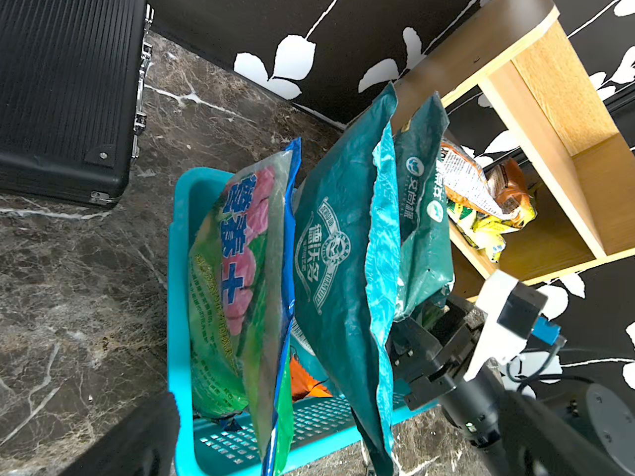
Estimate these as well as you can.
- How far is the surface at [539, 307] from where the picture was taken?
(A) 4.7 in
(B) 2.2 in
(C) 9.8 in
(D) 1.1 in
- C
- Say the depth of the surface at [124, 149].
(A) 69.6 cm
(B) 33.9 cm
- B
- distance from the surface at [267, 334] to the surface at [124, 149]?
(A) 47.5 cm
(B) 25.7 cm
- B
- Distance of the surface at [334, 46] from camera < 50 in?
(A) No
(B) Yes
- B
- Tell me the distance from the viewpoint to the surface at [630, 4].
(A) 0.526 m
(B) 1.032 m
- A
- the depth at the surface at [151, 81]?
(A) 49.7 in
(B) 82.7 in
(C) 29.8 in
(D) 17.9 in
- D
